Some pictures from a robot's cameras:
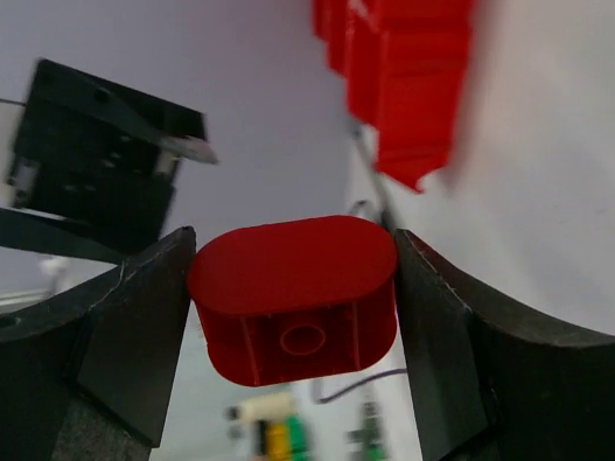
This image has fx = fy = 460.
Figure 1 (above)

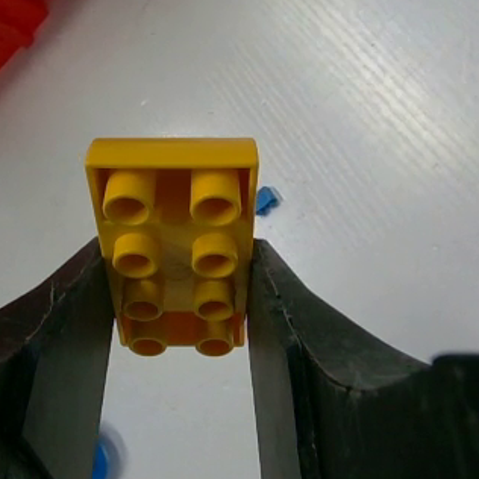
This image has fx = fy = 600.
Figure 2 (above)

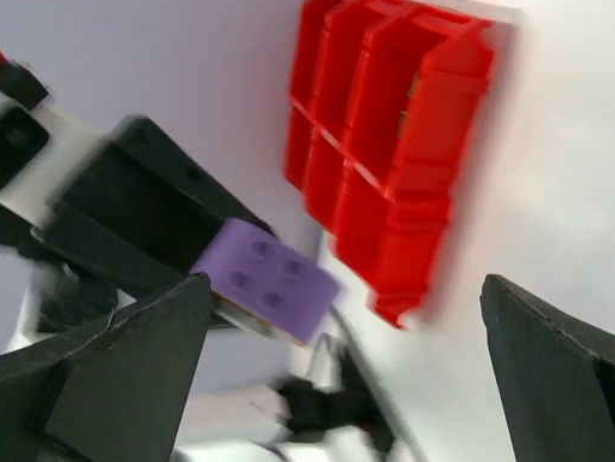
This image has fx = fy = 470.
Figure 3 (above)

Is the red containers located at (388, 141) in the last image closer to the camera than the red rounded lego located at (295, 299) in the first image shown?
no
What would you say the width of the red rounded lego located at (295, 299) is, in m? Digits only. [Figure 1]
0.056
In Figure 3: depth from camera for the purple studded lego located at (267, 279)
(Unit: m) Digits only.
0.203
